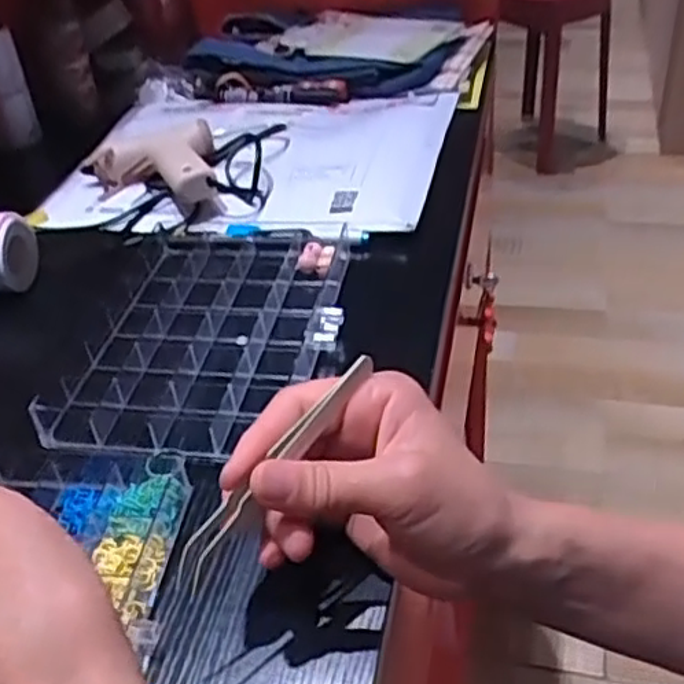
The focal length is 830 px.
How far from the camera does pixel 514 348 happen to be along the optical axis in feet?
5.145

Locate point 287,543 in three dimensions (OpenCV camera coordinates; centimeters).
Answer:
(-2.2, 8.0, 32.2)

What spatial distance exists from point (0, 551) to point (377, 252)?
15.52 inches

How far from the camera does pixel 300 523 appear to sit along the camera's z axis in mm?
326

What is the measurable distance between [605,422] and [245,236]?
100.9 centimetres

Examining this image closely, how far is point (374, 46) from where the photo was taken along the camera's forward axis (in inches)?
29.02

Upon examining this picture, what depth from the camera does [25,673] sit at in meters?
0.212

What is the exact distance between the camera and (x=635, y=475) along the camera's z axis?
1332mm

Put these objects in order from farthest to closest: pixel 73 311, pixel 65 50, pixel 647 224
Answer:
pixel 647 224
pixel 65 50
pixel 73 311

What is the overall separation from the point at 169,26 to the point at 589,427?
0.936 metres

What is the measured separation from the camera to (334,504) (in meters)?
0.318

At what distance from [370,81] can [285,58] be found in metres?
0.094

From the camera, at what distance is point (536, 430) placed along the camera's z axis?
1425 mm

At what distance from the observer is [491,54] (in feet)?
2.684

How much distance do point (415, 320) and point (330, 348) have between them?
13.3 centimetres

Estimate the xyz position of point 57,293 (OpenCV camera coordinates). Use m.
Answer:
(-0.199, -0.034, 0.571)

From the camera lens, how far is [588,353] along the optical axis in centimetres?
154.9

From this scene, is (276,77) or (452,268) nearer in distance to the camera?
(452,268)

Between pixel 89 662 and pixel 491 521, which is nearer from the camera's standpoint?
pixel 89 662

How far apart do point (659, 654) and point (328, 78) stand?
55.3 cm

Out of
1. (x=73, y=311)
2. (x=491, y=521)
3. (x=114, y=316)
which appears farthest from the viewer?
(x=73, y=311)

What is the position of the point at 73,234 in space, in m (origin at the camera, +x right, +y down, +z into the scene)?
(-0.200, -0.080, 0.613)

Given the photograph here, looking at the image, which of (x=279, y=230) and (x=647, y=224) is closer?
(x=279, y=230)
